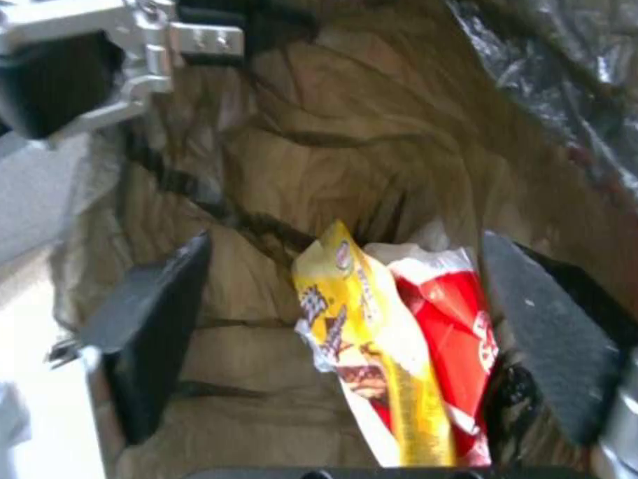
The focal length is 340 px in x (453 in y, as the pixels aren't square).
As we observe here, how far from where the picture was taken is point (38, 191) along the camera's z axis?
63.3cm

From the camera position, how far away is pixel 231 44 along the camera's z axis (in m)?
0.160

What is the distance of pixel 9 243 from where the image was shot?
695 millimetres

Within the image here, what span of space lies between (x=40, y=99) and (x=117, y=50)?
0.113 feet

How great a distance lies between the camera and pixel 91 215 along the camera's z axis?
0.180 m

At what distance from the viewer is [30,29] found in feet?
0.383

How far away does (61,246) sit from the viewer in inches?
6.96

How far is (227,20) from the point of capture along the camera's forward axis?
0.525ft

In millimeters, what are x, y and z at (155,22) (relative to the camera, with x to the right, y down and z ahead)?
(-70, -70, 145)

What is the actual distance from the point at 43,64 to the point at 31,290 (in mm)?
805

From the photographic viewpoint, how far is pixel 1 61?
11.4 cm

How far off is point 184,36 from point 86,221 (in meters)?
0.091

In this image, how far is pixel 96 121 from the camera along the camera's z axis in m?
0.145

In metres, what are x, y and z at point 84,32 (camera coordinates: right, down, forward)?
(-0.091, -0.060, 0.130)

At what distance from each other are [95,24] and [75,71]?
0.053 feet

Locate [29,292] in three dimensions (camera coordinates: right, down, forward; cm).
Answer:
(-62.5, 8.6, 72.1)

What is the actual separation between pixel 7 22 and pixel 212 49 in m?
0.073
